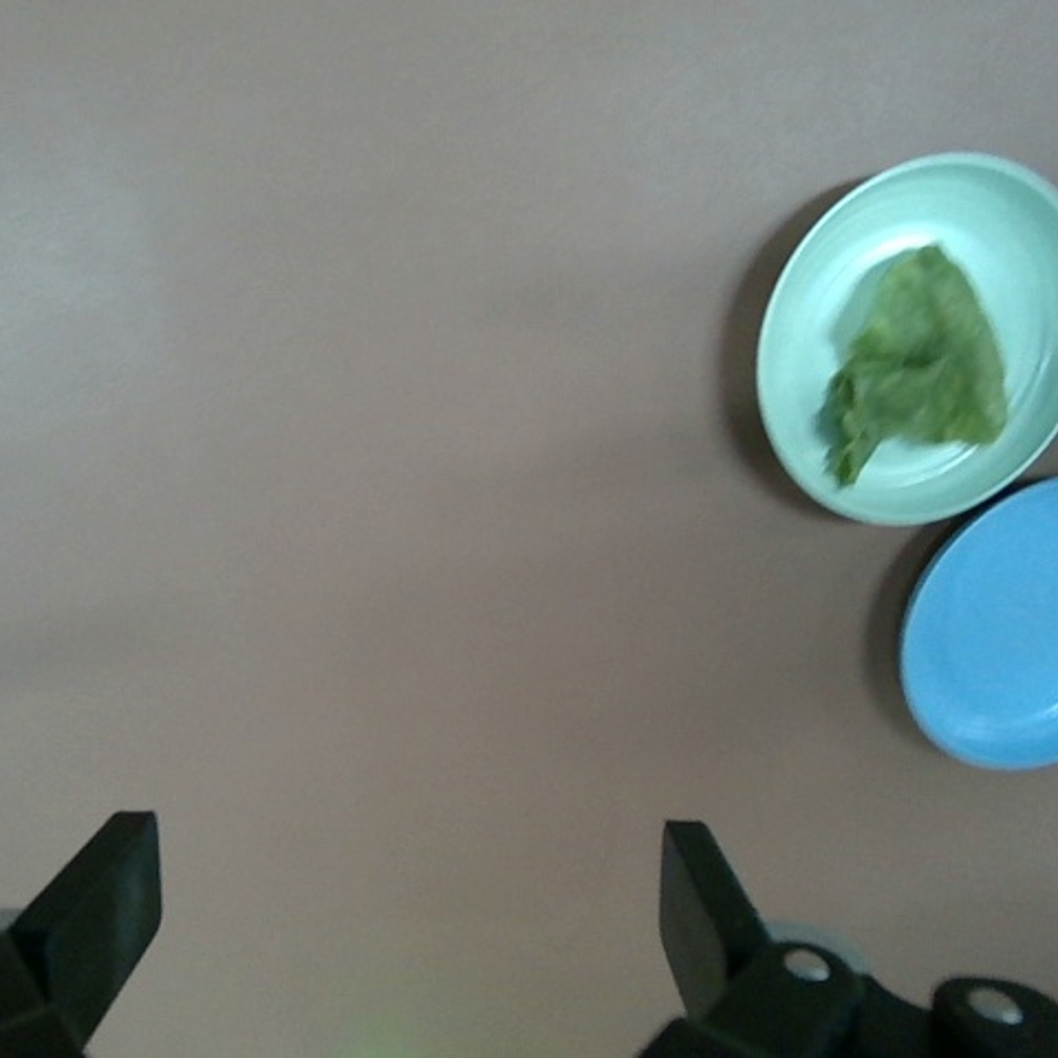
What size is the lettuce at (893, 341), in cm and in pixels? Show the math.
Actual span ≈ 9.6 cm
Opposite edges: (875, 281), (924, 444)
Span in the image = sqrt((924 - 875)^2 + (444 - 281)^2) = 170 px
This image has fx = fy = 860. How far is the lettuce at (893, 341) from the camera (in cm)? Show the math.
Distance from the camera = focal length * actual span / span in the image = 860 * 9.6 / 170 = 48.6 cm
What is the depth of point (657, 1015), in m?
0.616
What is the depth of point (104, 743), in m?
0.505
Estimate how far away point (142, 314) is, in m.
0.438
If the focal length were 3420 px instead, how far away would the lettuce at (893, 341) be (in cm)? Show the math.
Distance from the camera = focal length * actual span / span in the image = 3420 * 9.6 / 170 = 193.1 cm
